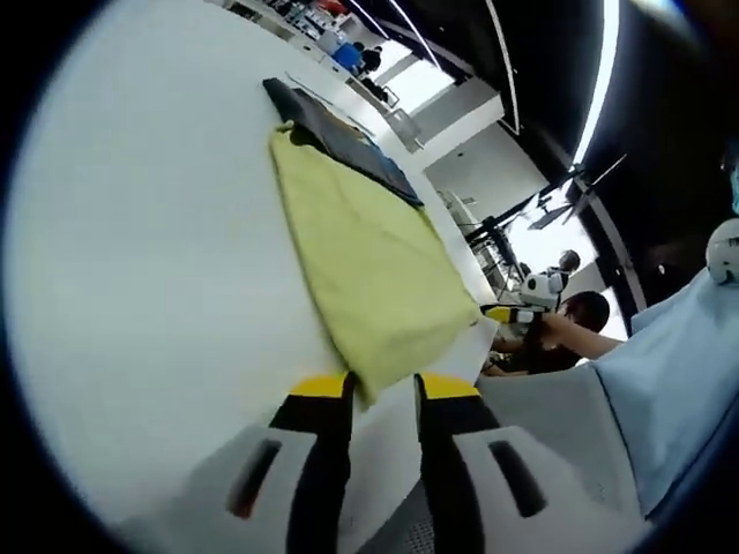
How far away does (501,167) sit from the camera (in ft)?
13.836

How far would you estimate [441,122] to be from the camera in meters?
3.584

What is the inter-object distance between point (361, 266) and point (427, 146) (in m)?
4.317

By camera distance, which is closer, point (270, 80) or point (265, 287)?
point (265, 287)

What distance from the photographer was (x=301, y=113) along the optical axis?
21.6 cm

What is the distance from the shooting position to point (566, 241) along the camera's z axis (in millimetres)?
3647

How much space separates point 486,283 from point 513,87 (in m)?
3.798

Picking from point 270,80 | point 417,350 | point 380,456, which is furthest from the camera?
point 270,80

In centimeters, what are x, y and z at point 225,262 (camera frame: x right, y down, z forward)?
(-7.1, -0.4, 9.5)

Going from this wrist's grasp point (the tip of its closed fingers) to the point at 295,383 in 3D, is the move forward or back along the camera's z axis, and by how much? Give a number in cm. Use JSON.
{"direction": "back", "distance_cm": 3.0}

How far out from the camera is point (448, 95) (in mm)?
3496

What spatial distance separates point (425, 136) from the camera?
374.6cm

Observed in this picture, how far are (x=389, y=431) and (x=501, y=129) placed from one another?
225.49 inches

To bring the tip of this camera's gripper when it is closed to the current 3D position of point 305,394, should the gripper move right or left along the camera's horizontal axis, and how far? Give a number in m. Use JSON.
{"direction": "left", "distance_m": 0.028}

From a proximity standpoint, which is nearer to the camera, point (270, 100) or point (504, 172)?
point (270, 100)

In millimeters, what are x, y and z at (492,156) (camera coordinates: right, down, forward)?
(2314, -2387, 4276)

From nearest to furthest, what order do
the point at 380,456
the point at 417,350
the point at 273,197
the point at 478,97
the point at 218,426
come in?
the point at 218,426
the point at 380,456
the point at 273,197
the point at 417,350
the point at 478,97

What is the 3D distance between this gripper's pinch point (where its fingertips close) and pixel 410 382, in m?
0.053

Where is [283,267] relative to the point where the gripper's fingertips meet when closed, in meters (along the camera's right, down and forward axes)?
(-0.050, -0.053, 0.001)

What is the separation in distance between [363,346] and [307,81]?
533mm

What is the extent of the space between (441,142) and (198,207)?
454.2 centimetres

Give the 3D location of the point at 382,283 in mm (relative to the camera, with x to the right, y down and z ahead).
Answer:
(1, 10, 199)

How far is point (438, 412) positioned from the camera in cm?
7.9

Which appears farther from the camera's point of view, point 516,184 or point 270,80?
point 516,184

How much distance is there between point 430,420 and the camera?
0.252 ft

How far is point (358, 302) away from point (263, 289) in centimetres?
6.9

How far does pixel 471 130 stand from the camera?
12.425 ft
